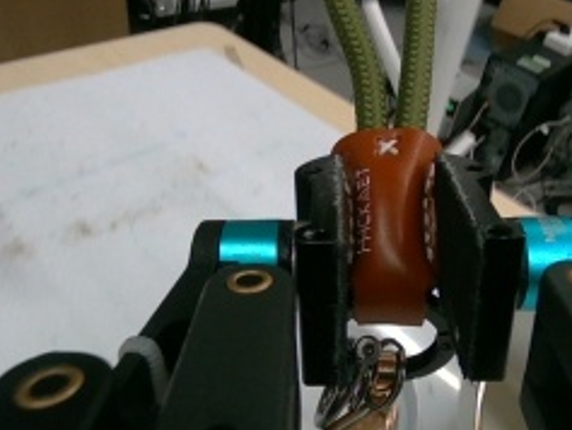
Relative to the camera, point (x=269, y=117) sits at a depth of 48 centimetres.
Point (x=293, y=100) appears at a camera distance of 52 centimetres.
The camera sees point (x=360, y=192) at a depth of 10 centimetres.
